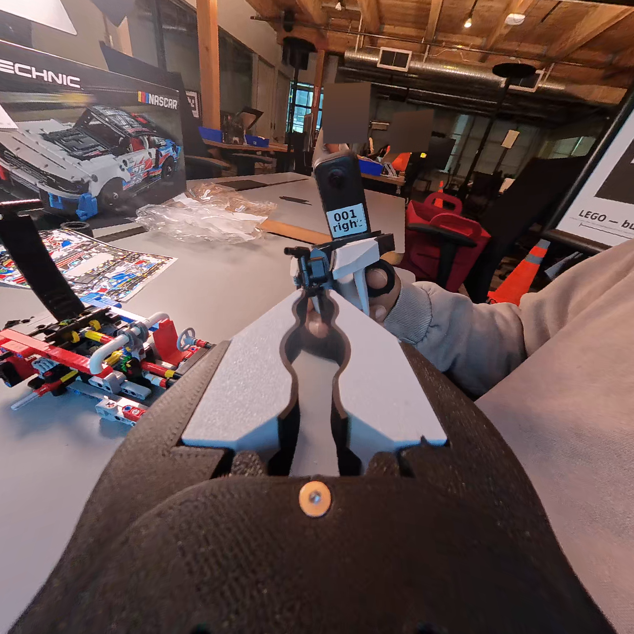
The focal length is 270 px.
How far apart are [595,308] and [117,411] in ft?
1.32

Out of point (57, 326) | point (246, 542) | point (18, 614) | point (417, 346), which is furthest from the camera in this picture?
point (417, 346)

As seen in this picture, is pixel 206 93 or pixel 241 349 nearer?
pixel 241 349

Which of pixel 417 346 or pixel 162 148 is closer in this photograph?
pixel 417 346

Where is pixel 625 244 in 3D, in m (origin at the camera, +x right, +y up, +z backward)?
(0.310, 0.073, -0.267)

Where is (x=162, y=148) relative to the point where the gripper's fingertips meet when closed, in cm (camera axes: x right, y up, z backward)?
(-34.8, 36.6, -44.9)

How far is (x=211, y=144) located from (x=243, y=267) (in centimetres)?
292.4

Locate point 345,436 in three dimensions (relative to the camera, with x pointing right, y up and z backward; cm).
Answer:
(0.8, -3.3, -7.2)

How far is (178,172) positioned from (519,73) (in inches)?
153.52

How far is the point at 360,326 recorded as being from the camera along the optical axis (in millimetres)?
104

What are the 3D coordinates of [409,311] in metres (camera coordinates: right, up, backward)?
(0.108, 0.007, -0.309)

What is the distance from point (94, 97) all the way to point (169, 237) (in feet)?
0.81

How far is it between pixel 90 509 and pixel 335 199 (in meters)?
0.28

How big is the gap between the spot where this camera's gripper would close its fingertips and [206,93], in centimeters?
465.8

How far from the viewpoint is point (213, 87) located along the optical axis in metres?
3.43

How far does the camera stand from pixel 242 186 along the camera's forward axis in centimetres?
101.8

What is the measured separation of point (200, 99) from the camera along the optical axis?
11.657ft

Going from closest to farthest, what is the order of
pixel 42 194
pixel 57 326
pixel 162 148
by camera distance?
pixel 57 326 < pixel 42 194 < pixel 162 148

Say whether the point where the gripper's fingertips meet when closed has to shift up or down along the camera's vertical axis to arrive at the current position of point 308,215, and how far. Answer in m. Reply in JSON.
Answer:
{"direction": "up", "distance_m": 0.294}

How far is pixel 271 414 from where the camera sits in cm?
7.0

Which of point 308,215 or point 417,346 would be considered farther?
point 308,215

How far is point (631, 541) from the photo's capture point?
12.0cm

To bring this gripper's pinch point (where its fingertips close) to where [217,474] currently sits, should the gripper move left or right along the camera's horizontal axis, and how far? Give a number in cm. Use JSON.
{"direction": "left", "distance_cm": 2.2}

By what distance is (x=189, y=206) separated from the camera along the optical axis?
609 millimetres

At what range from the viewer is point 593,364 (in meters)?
0.19

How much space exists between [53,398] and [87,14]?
544.6cm

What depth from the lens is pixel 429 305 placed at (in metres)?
0.32
